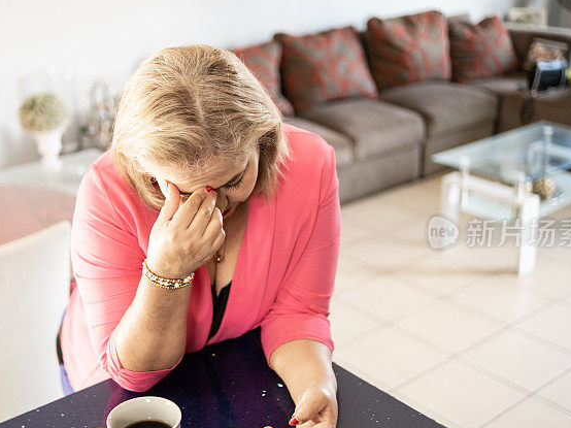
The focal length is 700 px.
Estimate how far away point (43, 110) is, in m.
3.154
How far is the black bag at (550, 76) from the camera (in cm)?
417.6
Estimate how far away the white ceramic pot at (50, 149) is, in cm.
325.4
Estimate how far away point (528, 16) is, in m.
5.270
